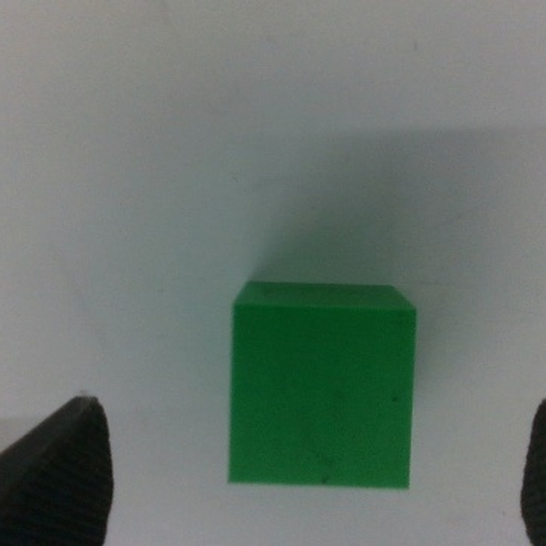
Operator: What's the straight-line gap from fingertip to the green cube? No need to be exact.
Robot: 6 cm
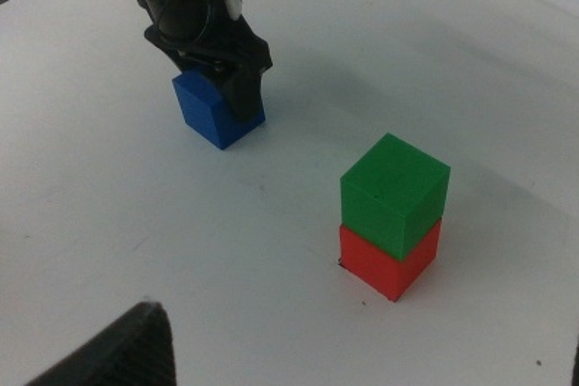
Operator: What's the straight-line gap from fingertip to the blue cube at (207, 112)? No need to be exact.
Robot: 43 cm
